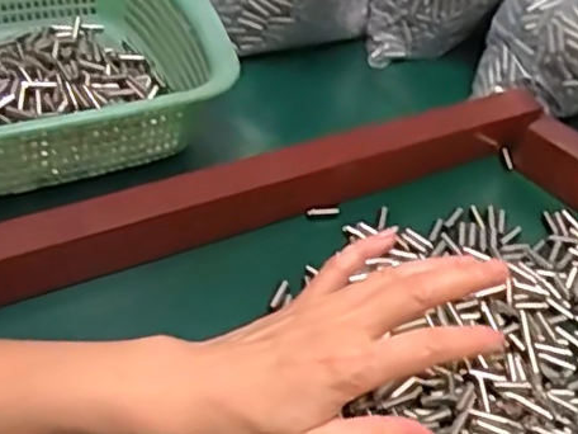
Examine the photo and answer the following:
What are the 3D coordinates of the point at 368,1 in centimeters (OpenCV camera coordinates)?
(6.7, -18.1, 62.5)

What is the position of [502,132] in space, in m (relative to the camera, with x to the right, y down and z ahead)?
(0.156, -0.062, 0.544)

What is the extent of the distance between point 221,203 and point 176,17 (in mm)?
152

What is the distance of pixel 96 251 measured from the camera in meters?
0.412

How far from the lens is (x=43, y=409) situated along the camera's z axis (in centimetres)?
31.0

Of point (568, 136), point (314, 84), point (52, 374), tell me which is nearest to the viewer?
point (52, 374)

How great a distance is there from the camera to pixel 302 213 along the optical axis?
1.595 ft

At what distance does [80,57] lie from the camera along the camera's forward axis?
0.526 meters

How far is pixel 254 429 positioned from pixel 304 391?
0.026 meters

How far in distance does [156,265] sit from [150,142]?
0.083 meters

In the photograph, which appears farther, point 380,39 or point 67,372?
point 380,39

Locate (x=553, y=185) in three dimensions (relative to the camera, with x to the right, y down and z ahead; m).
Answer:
(0.188, -0.022, 0.532)

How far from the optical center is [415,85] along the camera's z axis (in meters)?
0.653

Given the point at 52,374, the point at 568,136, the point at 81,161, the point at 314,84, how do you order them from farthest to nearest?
the point at 314,84 > the point at 568,136 > the point at 81,161 > the point at 52,374

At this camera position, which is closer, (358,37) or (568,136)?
(568,136)

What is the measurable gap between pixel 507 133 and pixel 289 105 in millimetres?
172

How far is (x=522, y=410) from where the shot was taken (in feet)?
1.275

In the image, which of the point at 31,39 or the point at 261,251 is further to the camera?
the point at 31,39

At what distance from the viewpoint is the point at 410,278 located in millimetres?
339

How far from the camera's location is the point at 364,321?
12.94 inches

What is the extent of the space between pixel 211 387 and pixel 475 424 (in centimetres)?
14.5

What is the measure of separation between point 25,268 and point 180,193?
94mm

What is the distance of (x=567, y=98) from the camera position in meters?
0.567
